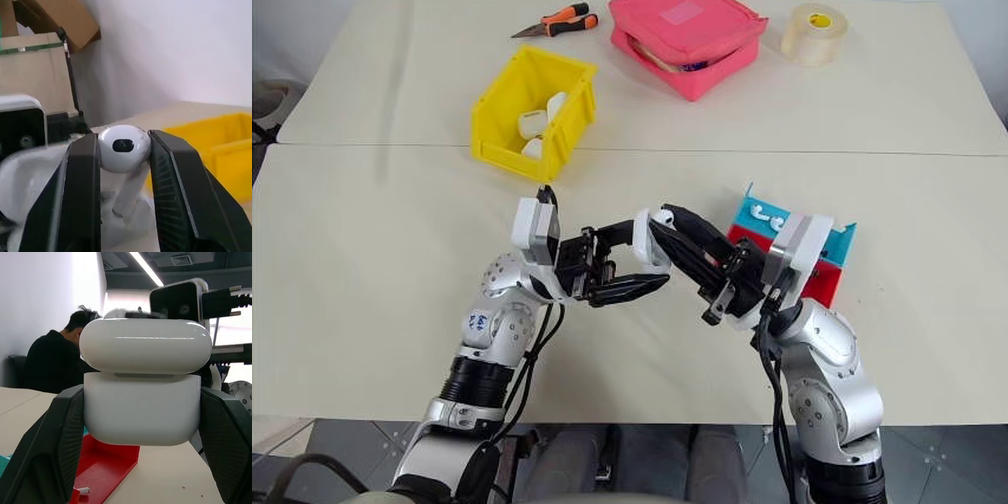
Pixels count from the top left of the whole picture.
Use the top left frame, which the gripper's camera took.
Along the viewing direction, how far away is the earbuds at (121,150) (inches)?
3.8
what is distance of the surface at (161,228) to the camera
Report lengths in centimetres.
7.5
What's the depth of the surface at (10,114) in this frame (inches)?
6.7
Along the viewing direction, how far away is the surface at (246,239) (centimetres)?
6.2
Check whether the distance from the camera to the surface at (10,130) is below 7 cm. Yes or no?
No
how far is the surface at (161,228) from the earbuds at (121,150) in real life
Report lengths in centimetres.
2.9
